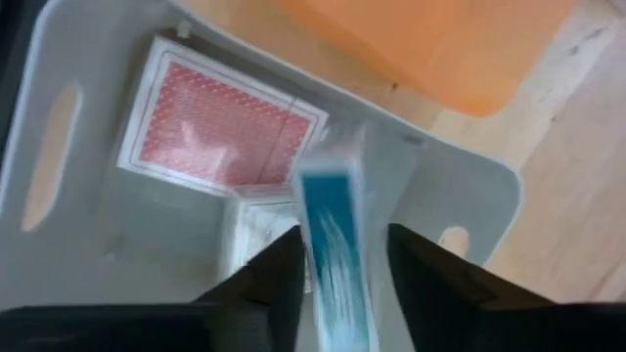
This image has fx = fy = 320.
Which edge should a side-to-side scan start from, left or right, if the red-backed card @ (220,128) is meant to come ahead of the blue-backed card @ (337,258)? left
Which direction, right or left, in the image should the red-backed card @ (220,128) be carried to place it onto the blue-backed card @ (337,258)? right
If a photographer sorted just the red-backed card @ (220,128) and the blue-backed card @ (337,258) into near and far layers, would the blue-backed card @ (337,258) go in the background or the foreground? the foreground
